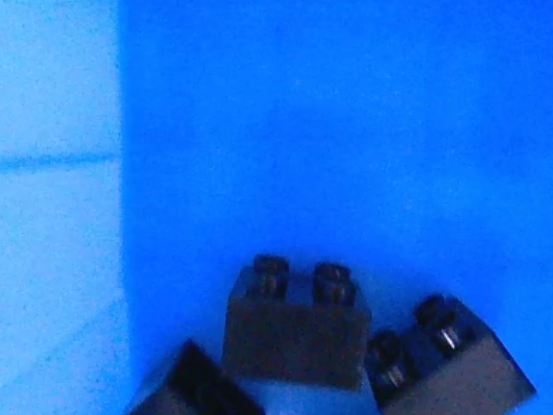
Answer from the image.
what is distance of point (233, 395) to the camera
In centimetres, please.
14.8
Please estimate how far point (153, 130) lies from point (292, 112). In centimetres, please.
3.7
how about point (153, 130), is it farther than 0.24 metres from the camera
nope
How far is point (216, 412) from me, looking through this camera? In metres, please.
0.134
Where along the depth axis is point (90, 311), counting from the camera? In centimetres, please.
13.3
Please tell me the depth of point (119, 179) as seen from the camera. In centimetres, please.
15.0
